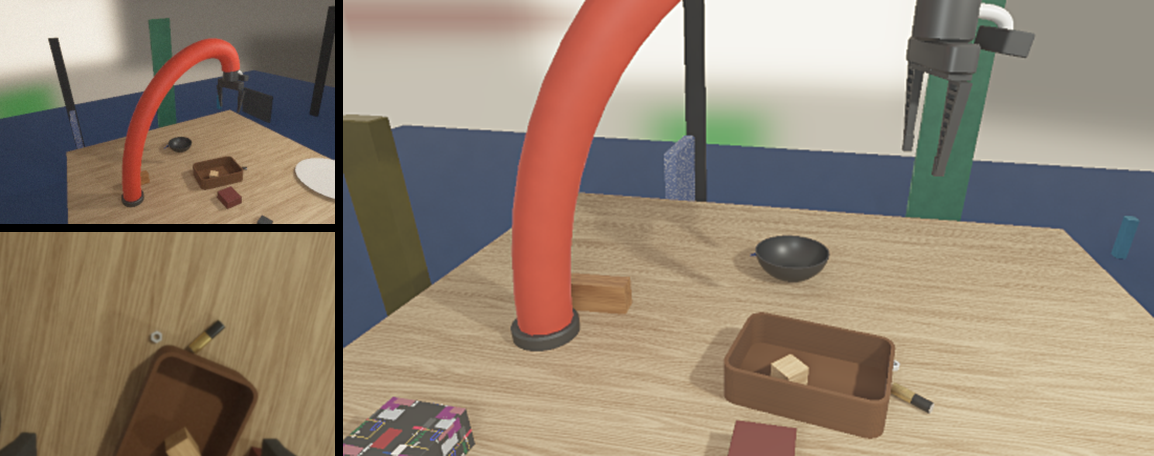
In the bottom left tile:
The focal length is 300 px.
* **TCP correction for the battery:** 7.1 cm to the right, 0.7 cm up
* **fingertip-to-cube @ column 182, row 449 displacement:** 4.0 cm to the right, 13.1 cm down, 24.2 cm forward
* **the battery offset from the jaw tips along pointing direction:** 26.2 cm
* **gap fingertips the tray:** 29.1 cm
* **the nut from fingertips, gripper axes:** 0.8 cm to the right, 0.2 cm up, 26.9 cm forward
